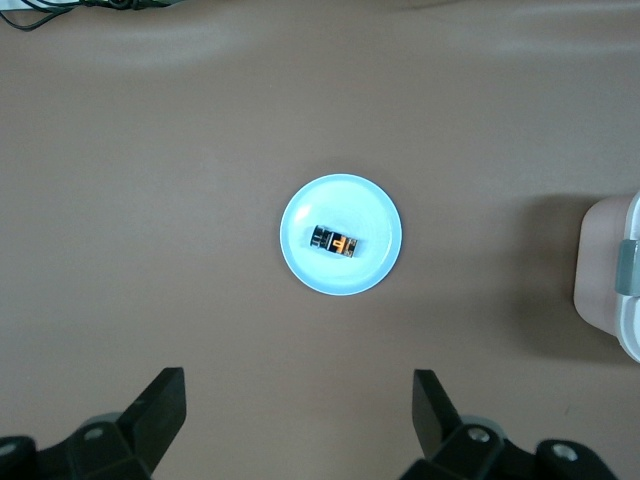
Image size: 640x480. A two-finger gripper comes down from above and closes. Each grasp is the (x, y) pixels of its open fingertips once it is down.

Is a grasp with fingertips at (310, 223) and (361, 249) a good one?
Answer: Yes

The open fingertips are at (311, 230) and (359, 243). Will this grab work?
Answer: Yes

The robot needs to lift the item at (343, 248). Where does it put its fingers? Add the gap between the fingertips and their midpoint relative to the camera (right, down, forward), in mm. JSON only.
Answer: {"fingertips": [[328, 257], [338, 226]], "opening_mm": 51, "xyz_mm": [16, -4, 601]}

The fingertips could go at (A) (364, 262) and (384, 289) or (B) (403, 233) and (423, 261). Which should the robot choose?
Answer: A

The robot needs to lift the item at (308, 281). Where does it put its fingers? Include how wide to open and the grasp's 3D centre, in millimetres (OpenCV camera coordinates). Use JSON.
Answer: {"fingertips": [[379, 228], [406, 224]], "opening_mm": 42, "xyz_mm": [108, -27, 602]}

